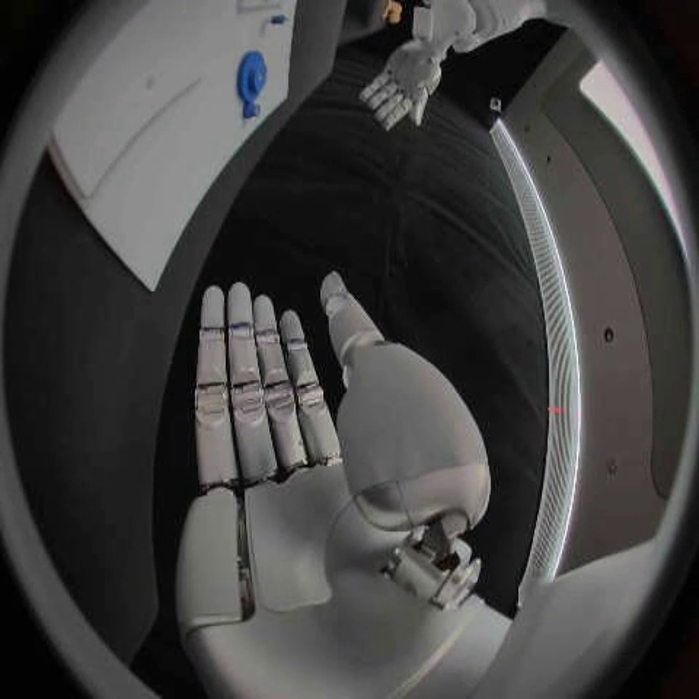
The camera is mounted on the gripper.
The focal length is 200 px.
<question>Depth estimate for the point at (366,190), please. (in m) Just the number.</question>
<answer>0.826</answer>
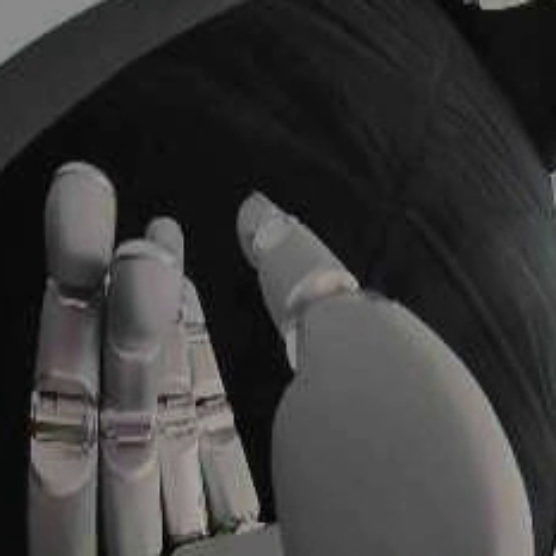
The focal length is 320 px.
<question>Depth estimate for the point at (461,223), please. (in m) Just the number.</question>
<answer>1.178</answer>
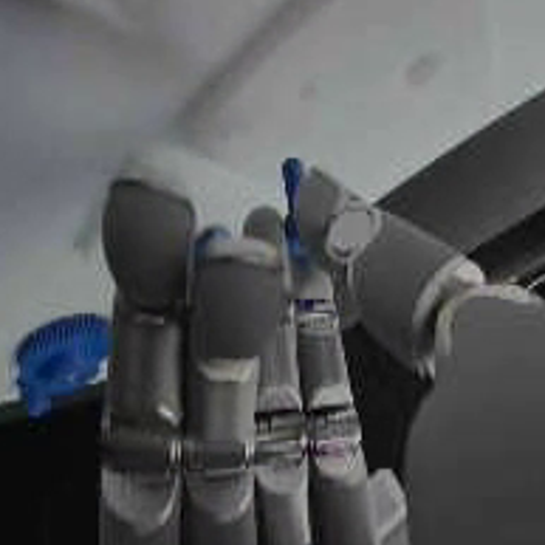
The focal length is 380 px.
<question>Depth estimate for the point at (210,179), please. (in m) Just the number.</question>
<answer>0.166</answer>
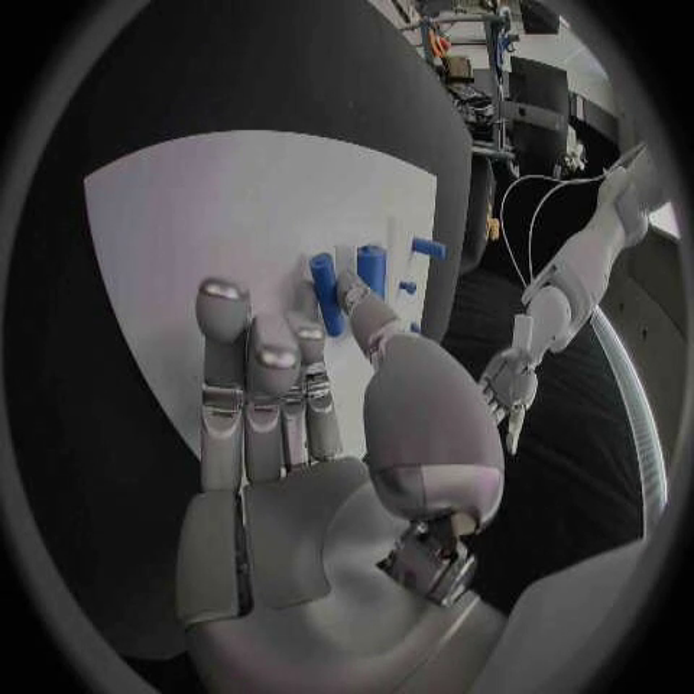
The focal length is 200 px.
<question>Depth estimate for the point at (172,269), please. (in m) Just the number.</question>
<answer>0.070</answer>
